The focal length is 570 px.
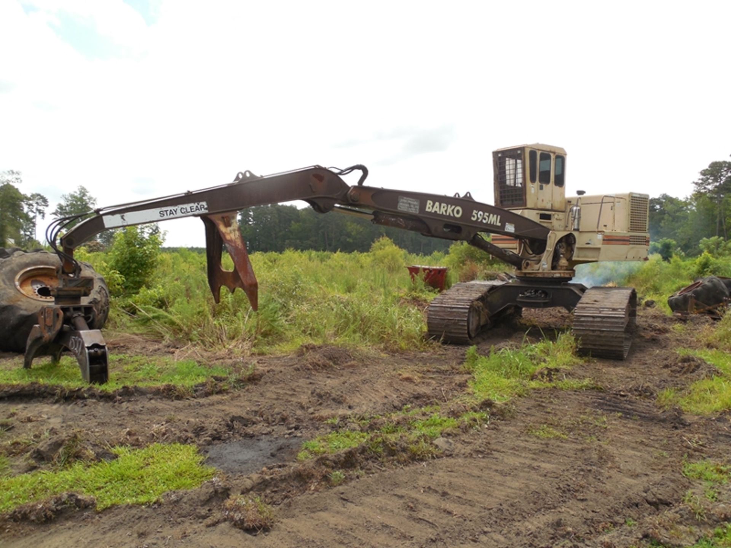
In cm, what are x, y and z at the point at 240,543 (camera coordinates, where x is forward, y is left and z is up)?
(297, 65, -140)

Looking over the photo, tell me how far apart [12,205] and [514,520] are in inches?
1719

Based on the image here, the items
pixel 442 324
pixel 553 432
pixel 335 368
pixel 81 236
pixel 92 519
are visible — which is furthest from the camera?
pixel 442 324

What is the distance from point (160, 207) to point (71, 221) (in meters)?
0.90

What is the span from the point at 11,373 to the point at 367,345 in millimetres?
4483

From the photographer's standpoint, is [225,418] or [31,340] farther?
[31,340]

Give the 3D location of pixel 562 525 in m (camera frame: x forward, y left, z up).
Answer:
(3.24, -1.11, -1.42)

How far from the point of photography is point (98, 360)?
19.3ft

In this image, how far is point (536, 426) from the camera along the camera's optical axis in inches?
192

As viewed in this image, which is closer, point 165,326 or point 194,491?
point 194,491

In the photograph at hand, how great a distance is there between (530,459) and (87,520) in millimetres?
2908

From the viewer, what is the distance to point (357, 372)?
6770mm

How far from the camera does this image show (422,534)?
10.2 feet

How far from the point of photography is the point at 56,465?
384 centimetres

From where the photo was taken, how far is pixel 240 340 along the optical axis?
8.16 m

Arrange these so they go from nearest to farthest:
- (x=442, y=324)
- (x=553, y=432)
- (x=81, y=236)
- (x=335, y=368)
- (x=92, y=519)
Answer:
(x=92, y=519), (x=553, y=432), (x=81, y=236), (x=335, y=368), (x=442, y=324)

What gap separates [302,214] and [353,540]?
47274 mm

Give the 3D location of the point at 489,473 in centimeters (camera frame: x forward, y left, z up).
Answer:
(389, -84, -135)

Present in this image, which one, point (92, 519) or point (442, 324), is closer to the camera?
point (92, 519)

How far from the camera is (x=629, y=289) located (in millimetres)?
8625

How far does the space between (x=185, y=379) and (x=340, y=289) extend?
650cm

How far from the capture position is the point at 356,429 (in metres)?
4.65

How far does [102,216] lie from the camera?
5777 mm
